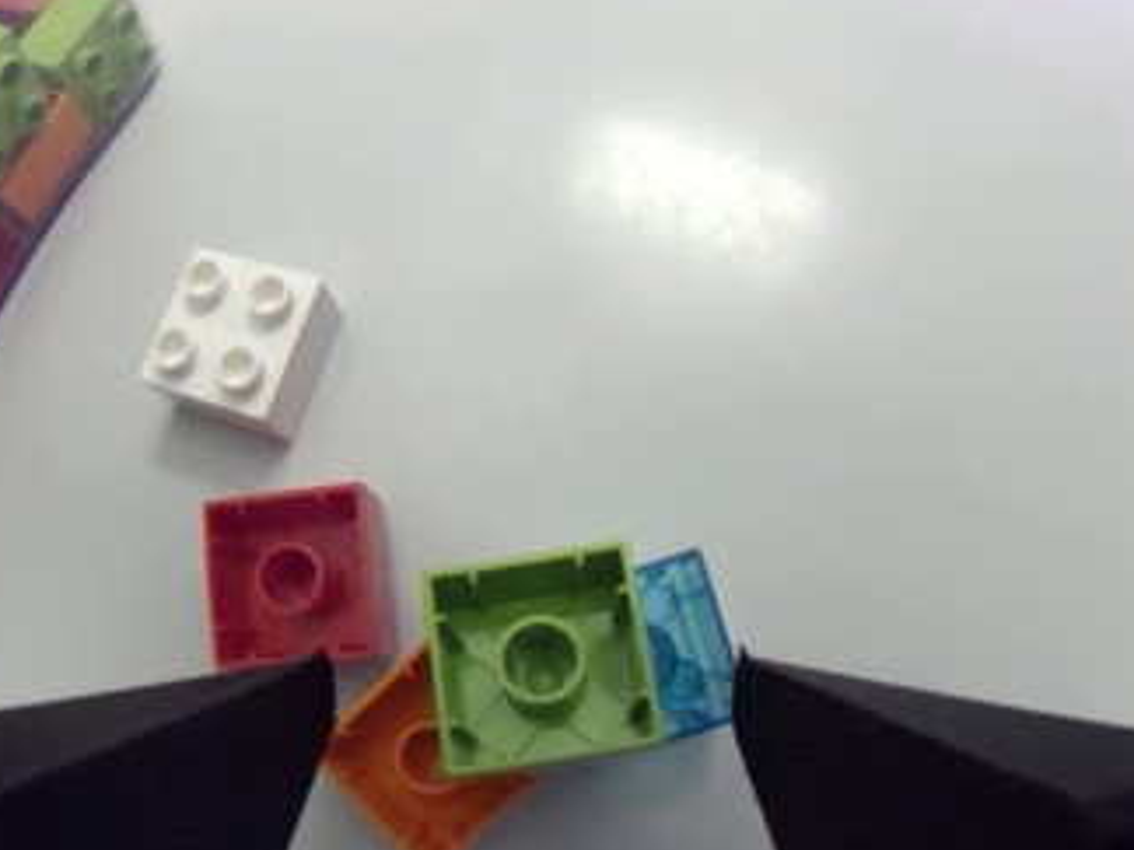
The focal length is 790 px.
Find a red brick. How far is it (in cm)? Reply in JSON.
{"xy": [295, 571], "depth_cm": 14.5}
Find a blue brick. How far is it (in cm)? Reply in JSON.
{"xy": [691, 641], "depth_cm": 13.6}
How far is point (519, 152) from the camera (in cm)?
18.0
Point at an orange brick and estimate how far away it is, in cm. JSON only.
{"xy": [418, 767], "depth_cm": 13.4}
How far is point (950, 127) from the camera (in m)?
0.18
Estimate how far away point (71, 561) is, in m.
0.16
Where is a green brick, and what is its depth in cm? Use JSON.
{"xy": [537, 655], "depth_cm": 11.9}
